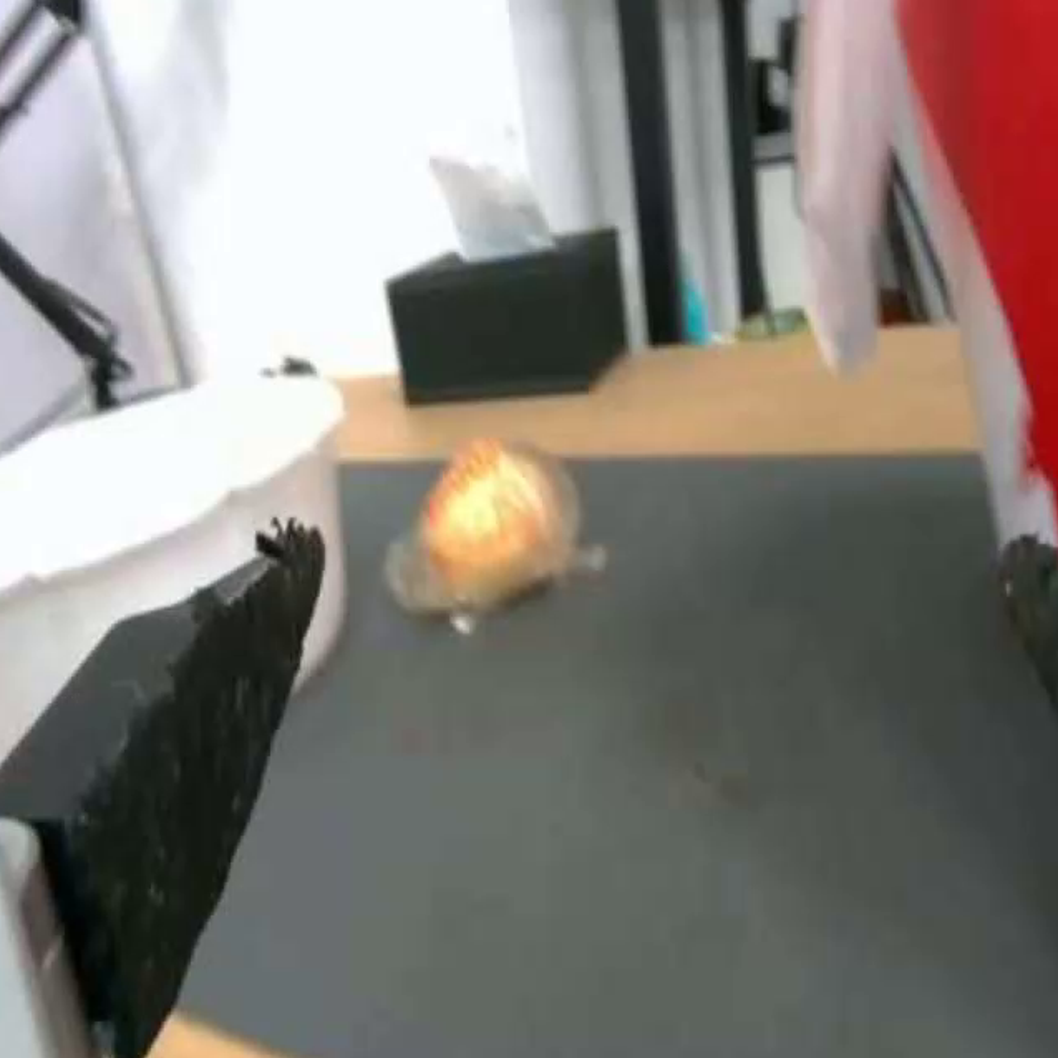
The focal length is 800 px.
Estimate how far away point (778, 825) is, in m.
0.287
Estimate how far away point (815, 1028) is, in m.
0.225
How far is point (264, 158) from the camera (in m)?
0.915
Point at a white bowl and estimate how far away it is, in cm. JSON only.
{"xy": [72, 529], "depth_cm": 48.0}
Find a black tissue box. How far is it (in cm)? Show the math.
Location: (524, 322)
Edges: (396, 340), (622, 305)
Apparent size = sqrt((622 - 396)^2 + (340 - 305)^2) = 229 px
True size ≈ 22.1 cm
Depth = focal length * true size / apparent size = 800 * 22.1 / 229 = 77.2 cm
